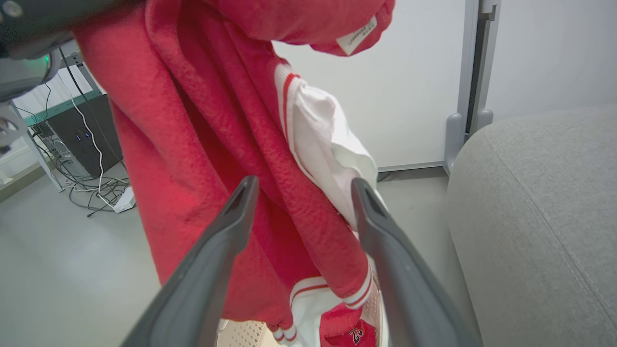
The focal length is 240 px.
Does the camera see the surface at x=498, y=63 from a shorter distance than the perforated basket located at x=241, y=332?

no

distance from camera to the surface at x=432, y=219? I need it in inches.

27.2 in

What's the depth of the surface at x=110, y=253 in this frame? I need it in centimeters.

89.5 cm

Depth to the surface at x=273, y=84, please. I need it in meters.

0.108 m

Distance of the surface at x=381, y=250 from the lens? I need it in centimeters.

7.4 cm

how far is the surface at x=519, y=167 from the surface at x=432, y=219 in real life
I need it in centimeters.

41.8 cm

